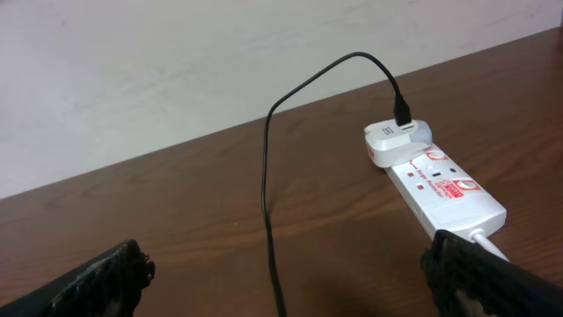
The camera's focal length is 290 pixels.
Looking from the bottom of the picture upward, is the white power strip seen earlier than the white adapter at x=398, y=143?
yes
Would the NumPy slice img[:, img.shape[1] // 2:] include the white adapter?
yes
